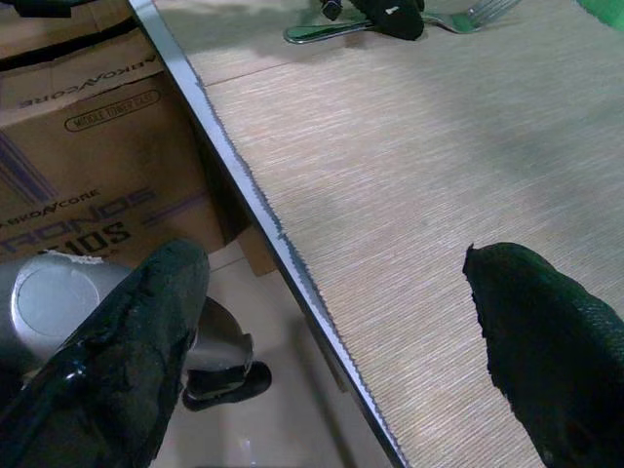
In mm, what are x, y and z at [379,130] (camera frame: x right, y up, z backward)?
(45, 66, -265)

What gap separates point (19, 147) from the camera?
1.779 feet

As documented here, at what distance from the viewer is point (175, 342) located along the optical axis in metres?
0.077

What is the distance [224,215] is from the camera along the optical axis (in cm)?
87.7

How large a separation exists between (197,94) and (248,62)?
0.152 ft

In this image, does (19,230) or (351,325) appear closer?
(351,325)

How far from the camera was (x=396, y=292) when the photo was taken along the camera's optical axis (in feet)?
0.682

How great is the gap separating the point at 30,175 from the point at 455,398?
2.110ft

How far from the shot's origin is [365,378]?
0.187m

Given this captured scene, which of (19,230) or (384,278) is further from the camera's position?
(19,230)

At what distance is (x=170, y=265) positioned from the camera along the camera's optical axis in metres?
0.082

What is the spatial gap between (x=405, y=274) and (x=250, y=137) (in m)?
0.130

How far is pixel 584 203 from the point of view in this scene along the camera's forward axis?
0.798 feet

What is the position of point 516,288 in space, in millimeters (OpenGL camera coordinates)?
(41, -12, -79)

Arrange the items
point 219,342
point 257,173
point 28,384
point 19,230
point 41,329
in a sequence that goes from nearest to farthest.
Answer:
point 28,384 → point 257,173 → point 41,329 → point 219,342 → point 19,230

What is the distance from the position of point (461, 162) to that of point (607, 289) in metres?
0.107

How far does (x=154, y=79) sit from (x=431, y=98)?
0.420 meters

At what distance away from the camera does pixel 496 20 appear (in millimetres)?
335

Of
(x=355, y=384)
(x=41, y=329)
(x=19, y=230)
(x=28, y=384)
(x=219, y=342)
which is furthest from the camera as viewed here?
(x=19, y=230)

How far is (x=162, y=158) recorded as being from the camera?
0.656m

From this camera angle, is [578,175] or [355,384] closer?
[355,384]

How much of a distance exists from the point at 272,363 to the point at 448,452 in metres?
0.713

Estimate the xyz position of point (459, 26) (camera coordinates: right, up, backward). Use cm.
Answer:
(12.1, 16.7, -32.6)
